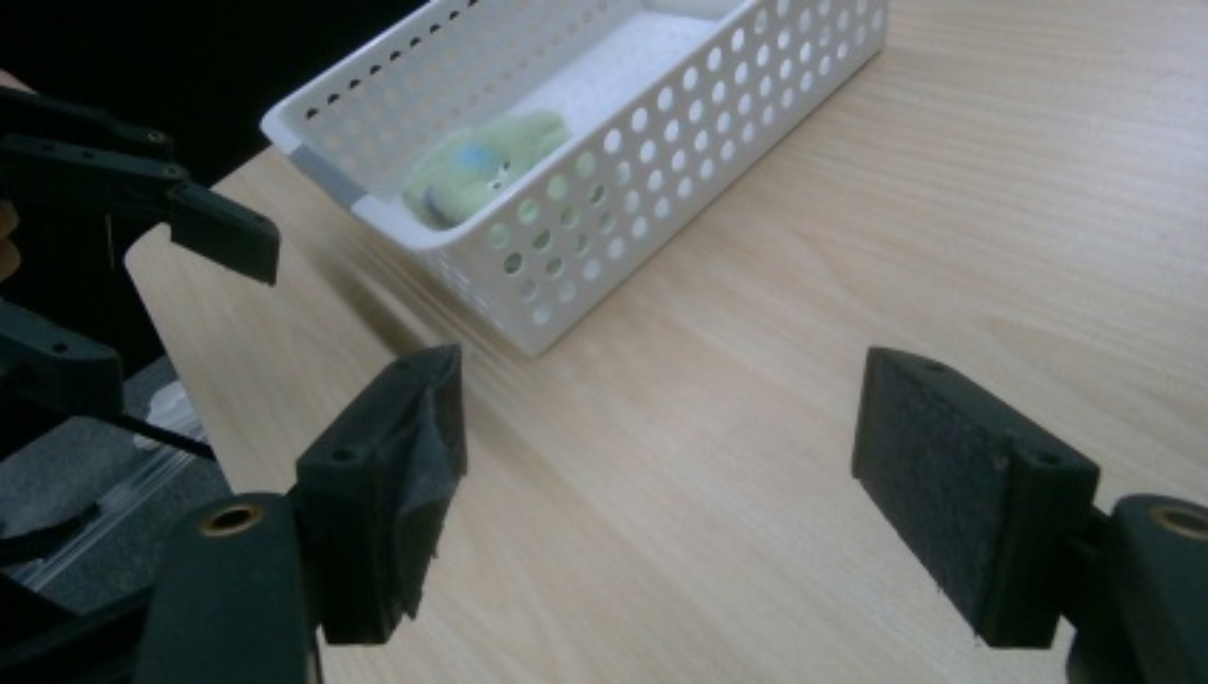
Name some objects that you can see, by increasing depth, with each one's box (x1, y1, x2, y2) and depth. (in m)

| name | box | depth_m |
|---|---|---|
| white plastic basket | [262, 0, 886, 353] | 0.245 |
| green plush toy | [402, 111, 570, 228] | 0.303 |

